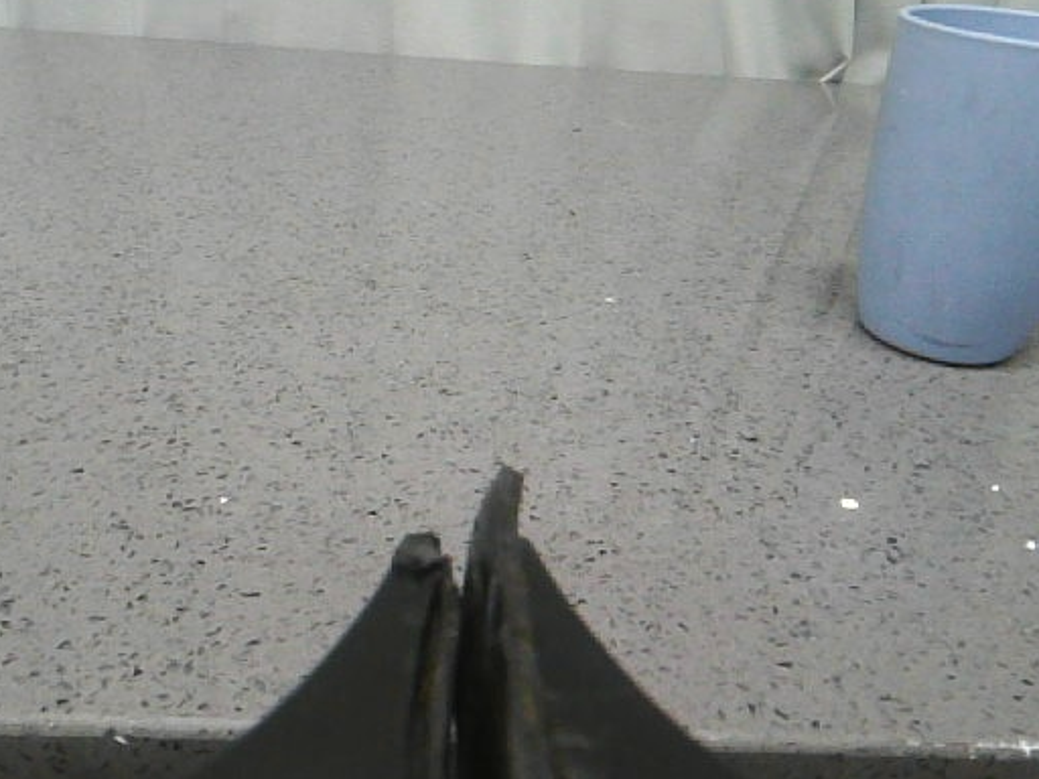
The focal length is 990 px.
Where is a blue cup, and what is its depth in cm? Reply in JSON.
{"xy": [987, 181], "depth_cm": 30.3}
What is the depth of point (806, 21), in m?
0.75
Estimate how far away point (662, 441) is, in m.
0.28
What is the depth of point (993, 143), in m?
0.30
